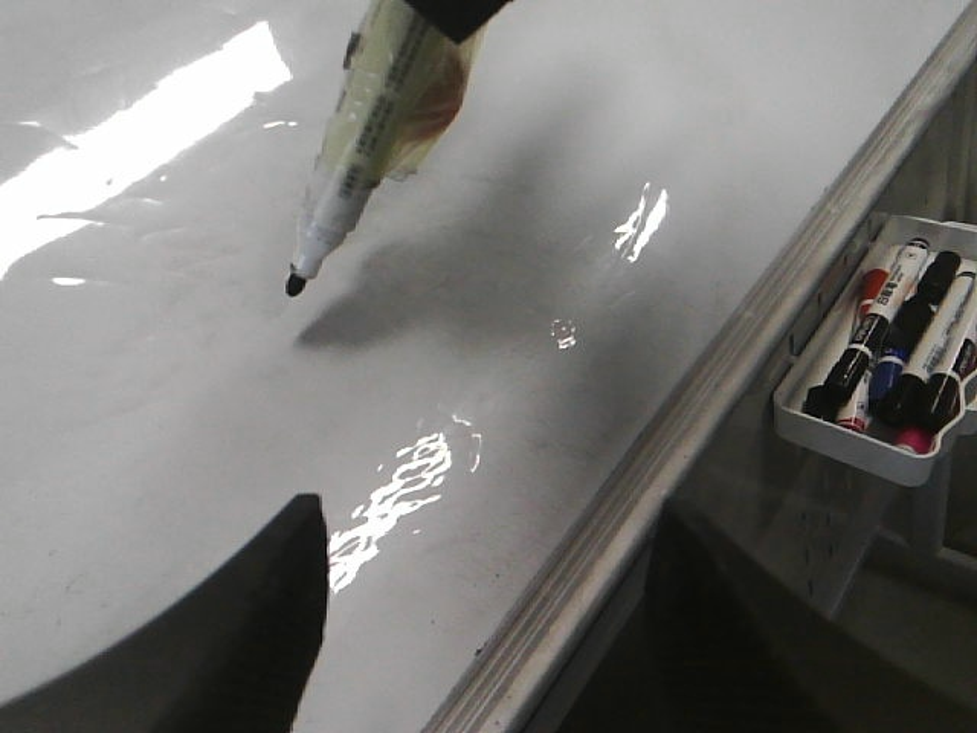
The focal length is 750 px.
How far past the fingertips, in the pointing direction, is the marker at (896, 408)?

0.272m.

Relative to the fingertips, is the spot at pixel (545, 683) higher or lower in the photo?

Lower.

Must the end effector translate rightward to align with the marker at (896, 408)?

Yes.

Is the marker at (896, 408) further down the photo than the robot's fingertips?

No.

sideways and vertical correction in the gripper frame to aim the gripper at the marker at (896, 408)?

0.225m right, 0.109m down.

